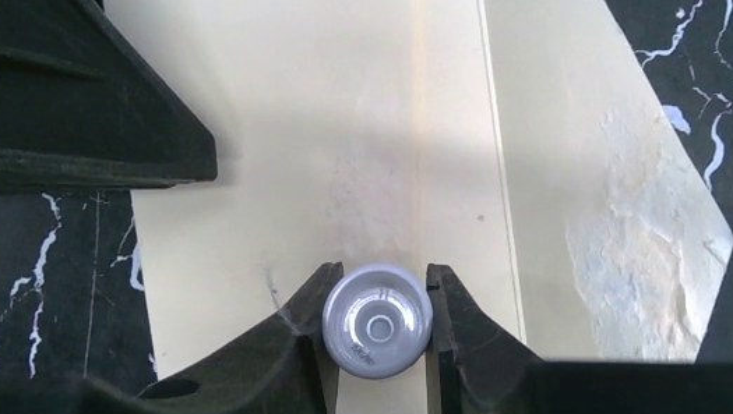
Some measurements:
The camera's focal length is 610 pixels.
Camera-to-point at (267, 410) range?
about 0.071 meters

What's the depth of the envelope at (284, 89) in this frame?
about 0.179 meters

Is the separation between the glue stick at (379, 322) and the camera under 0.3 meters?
yep

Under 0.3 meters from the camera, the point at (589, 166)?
yep

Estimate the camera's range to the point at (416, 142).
about 0.175 meters

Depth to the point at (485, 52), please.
about 0.173 meters

